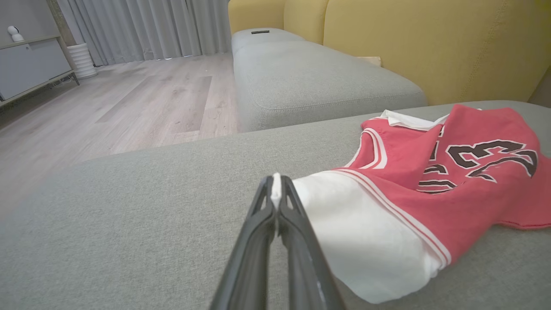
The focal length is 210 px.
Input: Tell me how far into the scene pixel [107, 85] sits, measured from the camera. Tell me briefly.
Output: It's roughly 210.5 centimetres from the lens.
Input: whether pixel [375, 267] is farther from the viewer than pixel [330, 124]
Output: no
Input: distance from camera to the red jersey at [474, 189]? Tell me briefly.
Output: Around 16.5 centimetres.
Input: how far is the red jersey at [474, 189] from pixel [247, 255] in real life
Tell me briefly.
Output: They're about 19.7 centimetres apart.
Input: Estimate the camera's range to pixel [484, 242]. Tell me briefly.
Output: Maybe 17.6 centimetres.
